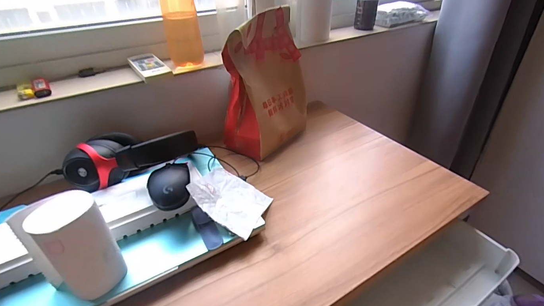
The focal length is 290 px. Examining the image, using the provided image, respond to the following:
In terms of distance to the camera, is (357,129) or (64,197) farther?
(357,129)

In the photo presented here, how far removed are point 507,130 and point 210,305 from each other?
1.229 meters

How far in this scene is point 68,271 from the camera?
33.0 cm

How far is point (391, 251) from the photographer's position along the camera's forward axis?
424 millimetres

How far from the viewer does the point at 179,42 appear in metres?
0.601

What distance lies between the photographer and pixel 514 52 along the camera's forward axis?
3.076 ft

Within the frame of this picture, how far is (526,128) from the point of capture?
1.044 meters

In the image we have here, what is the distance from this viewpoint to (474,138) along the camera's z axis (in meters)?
1.116

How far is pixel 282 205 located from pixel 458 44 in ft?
2.575

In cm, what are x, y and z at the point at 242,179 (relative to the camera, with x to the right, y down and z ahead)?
(-5.4, 4.9, 54.6)

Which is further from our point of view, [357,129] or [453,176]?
[357,129]

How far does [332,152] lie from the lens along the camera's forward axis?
2.146 feet

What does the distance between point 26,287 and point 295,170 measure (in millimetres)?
445

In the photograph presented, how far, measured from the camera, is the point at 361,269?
407 mm

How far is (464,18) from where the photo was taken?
84.9 cm

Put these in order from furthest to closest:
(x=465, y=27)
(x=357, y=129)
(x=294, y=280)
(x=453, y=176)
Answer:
1. (x=465, y=27)
2. (x=357, y=129)
3. (x=453, y=176)
4. (x=294, y=280)

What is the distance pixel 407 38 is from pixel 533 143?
23.84 inches

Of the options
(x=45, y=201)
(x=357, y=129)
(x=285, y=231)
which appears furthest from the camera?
(x=357, y=129)

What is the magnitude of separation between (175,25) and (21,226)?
44.0cm

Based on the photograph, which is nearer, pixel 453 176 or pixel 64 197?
pixel 64 197

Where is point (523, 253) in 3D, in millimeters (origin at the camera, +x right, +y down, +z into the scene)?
(958, 382, 1114)

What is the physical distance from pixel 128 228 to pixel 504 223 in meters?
1.356

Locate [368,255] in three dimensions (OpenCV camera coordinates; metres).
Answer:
(0.139, 0.148, 0.423)
